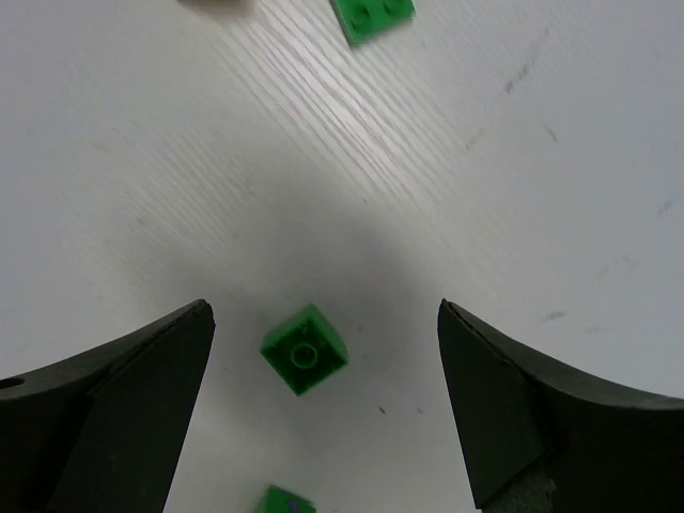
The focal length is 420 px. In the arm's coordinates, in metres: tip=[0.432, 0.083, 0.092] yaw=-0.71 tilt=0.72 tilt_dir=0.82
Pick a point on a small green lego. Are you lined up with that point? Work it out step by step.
Small green lego: at (305, 350)
Spot straight below the gripper: (325, 271)
Gap right in the image ≈ -0.010 m
Gap up in the image ≈ -0.036 m
Image right, in the arm's axes = (cos(yaw), sin(yaw)) = (cos(-0.71), sin(-0.71)) = (0.758, -0.652)
Image up, in the arm's axes = (-sin(yaw), cos(yaw)) = (0.652, 0.758)
Move = gap right × image right + gap up × image up = -0.010 × (0.758, -0.652) + (-0.036) × (0.652, 0.758) = (-0.031, -0.021) m
Target = tip + move = (0.432, 0.083) + (-0.031, -0.021) = (0.401, 0.062) m
Length of the move = √((-0.031)² + (-0.021)²) = 0.037 m
Lined up (within 0.02 m)? 0.037 ≥ 0.02, so no
